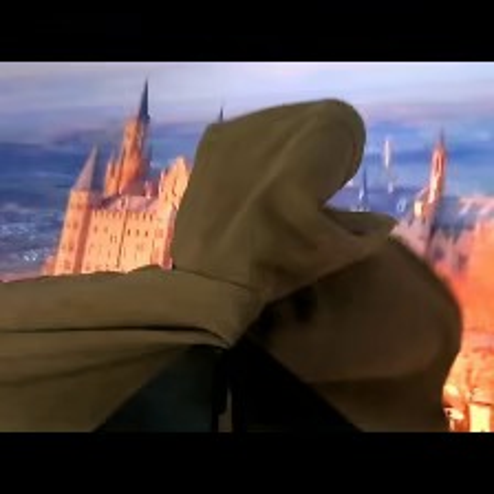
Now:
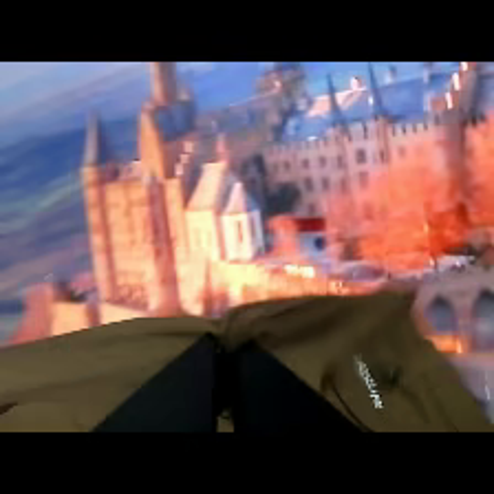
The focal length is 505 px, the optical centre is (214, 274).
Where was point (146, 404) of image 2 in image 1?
on the gripper
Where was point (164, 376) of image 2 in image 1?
on the gripper
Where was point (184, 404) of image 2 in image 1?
on the gripper
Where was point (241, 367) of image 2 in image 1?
on the gripper
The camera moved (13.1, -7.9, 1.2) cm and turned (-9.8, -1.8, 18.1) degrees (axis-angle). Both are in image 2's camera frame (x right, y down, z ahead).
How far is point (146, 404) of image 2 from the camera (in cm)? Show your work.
Same point in image 1: it moves with the camera, so can't triangulate
Estimated depth: about 10.9 cm
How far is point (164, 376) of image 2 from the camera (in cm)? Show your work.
Same point in image 1: it moves with the camera, so can't triangulate
Estimated depth: about 12.5 cm
